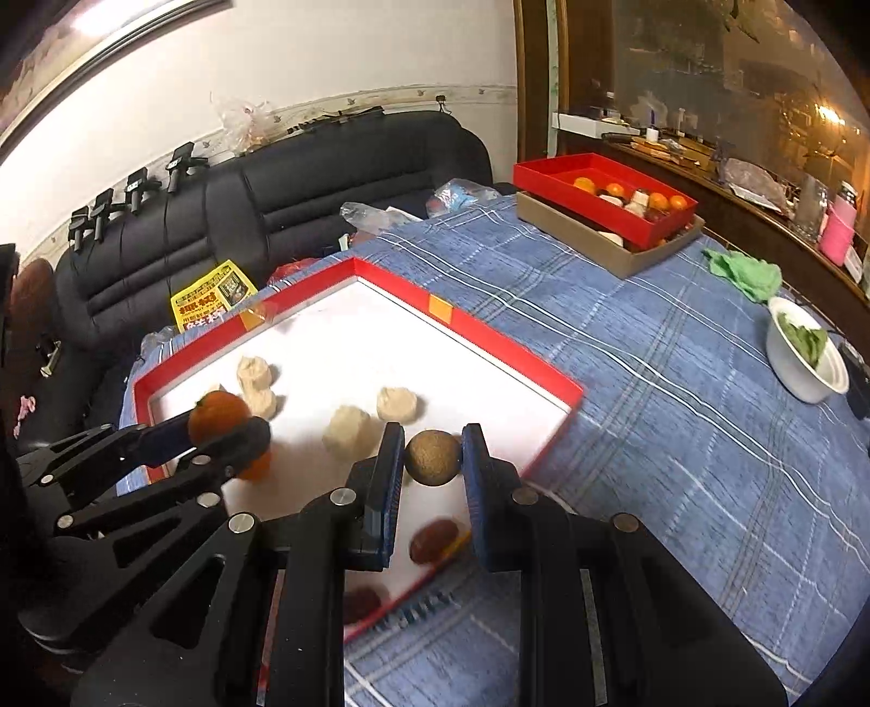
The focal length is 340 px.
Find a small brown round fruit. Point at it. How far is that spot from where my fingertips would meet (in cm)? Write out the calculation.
Where the fingertips would meet: pixel (433, 446), depth ≈ 12.9 cm
Small brown round fruit: pixel (433, 456), depth ≈ 11.0 cm
Forward = object depth − fingertip depth = 11.0 − 12.9 = -1.9 cm
Right of the fingertips ≈ 0.0 cm
Down from the fingertips ≈ -0.2 cm
Distance = √(forward² + right² + down²) = √((-1.9)² + 0.0² + (-0.2)²) = 1.9 cm
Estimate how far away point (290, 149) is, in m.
0.925
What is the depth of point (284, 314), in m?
0.305
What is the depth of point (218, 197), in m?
0.860
